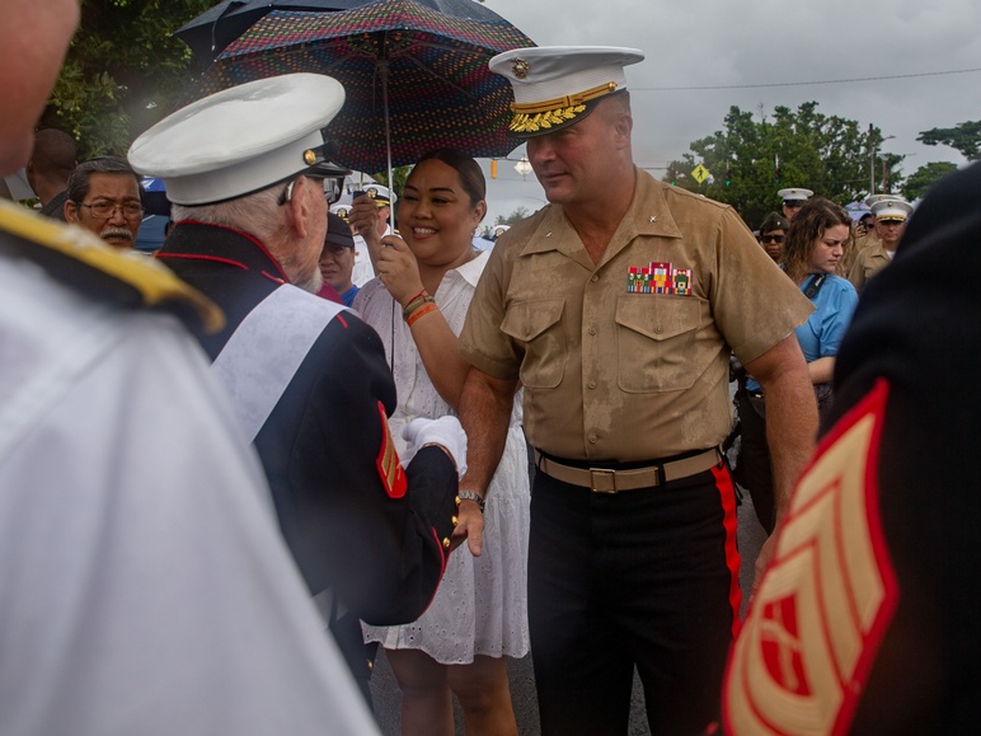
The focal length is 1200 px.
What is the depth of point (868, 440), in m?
0.979
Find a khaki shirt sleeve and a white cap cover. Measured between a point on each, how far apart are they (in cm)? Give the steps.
Khaki shirt sleeve: pixel (752, 294), depth ≈ 185.8 cm
White cap cover: pixel (240, 137), depth ≈ 154.4 cm
Gap in the image plane ≈ 76.3 cm
Depth gap = 185.8 - 154.4 = 31.4 cm
Total distance = sqrt(gap in the image plane^2 + depth gap^2) = sqrt(76.3^2 + 31.4^2) = 82.5 cm
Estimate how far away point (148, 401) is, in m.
0.796
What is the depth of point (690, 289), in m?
1.885
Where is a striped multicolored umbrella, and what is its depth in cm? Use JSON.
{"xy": [388, 76], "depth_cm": 243.5}
